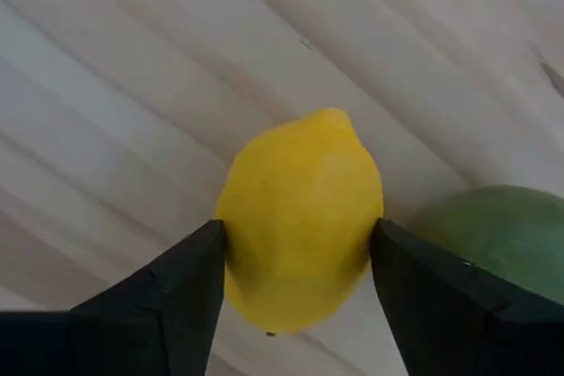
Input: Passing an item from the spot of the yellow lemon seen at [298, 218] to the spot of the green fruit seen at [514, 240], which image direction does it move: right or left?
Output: right
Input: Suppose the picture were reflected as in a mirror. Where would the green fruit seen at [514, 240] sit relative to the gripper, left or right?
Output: left
